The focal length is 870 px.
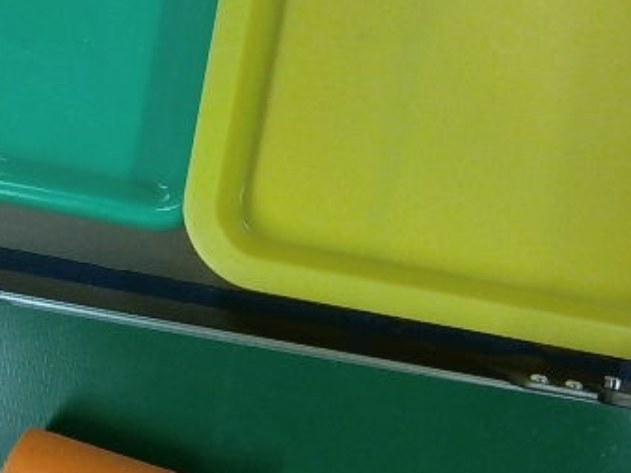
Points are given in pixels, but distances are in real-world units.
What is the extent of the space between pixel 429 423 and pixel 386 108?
150 millimetres

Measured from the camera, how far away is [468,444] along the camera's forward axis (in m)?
0.340

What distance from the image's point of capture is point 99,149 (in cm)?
40.0

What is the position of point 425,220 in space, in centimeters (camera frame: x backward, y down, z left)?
(-40.8, -0.7, -5.1)

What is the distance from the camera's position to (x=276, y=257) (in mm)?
383

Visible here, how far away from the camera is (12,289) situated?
1.306 ft

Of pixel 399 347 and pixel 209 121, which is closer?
pixel 209 121

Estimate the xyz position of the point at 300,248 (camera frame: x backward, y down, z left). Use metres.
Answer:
(-0.400, 0.006, 0.007)

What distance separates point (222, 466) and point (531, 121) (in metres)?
0.213

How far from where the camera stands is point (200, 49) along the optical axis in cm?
40.3

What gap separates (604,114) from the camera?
0.413m

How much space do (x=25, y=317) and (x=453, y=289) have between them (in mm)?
183

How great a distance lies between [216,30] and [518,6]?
0.141m

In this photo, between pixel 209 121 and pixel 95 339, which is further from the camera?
pixel 209 121

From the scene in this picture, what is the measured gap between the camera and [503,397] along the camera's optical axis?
0.341m

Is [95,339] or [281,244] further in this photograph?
[281,244]

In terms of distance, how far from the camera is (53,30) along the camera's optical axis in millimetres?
399

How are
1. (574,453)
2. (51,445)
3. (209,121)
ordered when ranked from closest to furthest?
(51,445) < (574,453) < (209,121)

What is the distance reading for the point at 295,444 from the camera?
33.7 centimetres

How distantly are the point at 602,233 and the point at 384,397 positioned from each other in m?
0.146

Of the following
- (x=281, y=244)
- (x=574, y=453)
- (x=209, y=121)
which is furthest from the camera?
(x=281, y=244)

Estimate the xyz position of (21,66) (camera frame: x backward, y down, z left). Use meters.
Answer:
(-0.398, -0.077, 0.133)

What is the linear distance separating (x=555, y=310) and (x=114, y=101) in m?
0.221
